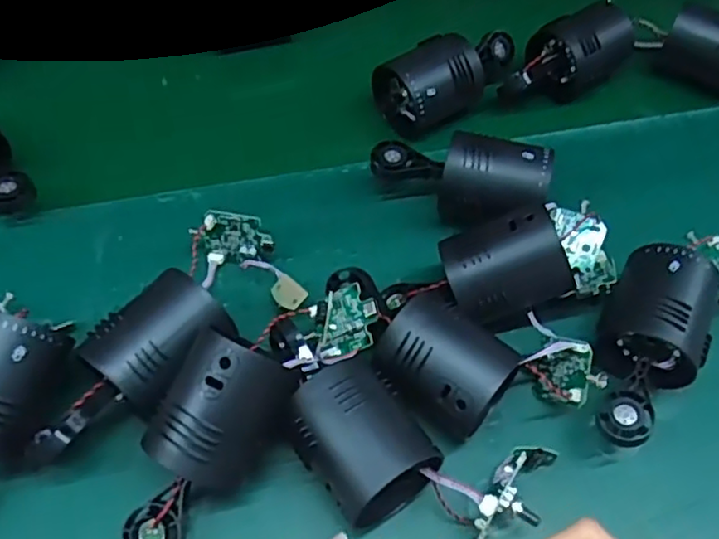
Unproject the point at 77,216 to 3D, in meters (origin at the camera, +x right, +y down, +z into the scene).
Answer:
(-0.183, -0.035, 0.441)

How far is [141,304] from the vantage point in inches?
13.92

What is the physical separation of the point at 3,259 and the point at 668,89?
541 mm

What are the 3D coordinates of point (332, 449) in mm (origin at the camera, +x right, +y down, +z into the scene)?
(-12, 85, 313)

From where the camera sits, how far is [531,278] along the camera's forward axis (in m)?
0.370

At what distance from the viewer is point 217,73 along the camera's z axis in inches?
23.40

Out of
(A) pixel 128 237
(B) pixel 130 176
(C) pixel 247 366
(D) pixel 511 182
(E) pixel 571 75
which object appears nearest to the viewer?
(C) pixel 247 366

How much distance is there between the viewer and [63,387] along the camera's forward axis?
0.343 meters

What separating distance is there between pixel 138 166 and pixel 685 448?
0.494 meters

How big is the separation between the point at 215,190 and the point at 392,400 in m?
0.216

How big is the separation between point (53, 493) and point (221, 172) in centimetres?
34.3

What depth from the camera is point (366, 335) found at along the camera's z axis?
0.359 meters

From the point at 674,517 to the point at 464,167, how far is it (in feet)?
0.756

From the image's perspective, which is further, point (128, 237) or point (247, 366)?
point (128, 237)

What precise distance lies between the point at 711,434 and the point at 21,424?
14.50 inches

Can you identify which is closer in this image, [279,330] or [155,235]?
[279,330]

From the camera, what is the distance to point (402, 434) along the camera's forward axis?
31.9 centimetres

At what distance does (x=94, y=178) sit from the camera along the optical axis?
1.982 ft

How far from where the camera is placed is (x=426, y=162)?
17.10 inches

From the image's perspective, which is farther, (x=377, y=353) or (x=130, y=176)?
(x=130, y=176)

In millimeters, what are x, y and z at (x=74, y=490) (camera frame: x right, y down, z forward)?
(-147, 115, 352)

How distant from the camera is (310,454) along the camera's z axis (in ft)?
1.052

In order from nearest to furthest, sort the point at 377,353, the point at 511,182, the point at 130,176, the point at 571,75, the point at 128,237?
the point at 377,353 → the point at 511,182 → the point at 128,237 → the point at 571,75 → the point at 130,176
